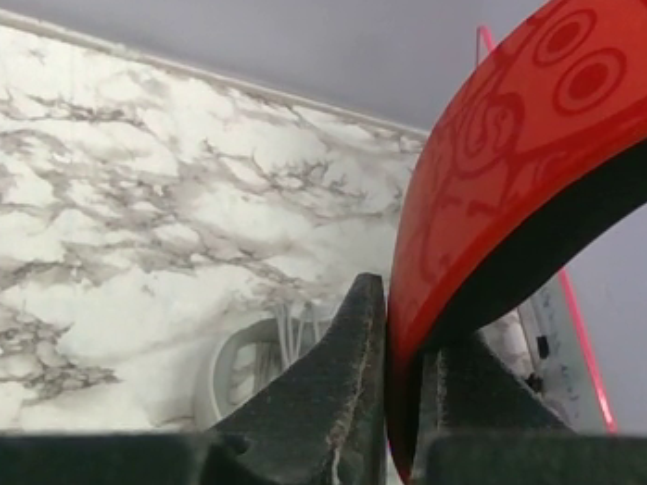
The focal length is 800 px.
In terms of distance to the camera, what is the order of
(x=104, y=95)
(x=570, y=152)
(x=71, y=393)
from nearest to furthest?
(x=570, y=152) → (x=71, y=393) → (x=104, y=95)

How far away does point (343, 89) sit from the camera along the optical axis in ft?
3.114

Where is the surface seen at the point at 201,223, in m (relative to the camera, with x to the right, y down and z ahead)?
(-0.112, -0.019, 0.785)

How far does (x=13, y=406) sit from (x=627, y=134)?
0.613 metres

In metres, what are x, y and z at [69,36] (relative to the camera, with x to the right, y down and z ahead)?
(-0.238, -0.197, 0.796)

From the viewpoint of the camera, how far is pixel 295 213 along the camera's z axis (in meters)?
0.855

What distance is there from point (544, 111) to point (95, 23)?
0.783 metres

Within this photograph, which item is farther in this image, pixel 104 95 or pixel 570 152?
pixel 104 95

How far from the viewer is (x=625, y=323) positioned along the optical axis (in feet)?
3.154

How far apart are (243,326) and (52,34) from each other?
1.076 ft

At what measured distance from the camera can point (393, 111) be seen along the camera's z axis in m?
1.003

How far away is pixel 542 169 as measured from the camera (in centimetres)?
8.6

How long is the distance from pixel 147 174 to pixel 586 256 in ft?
1.870

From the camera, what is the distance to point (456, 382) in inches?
3.60

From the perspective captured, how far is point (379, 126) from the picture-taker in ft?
3.272

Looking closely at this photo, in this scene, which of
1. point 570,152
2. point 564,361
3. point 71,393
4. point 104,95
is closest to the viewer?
point 570,152

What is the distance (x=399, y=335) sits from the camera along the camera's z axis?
106mm

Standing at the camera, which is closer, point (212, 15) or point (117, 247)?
point (117, 247)

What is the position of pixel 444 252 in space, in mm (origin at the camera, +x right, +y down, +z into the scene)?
(15, 1, 98)

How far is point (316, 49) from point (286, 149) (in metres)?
0.114

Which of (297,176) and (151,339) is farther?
(297,176)

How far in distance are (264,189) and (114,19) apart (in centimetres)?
21.9

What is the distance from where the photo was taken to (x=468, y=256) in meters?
0.094
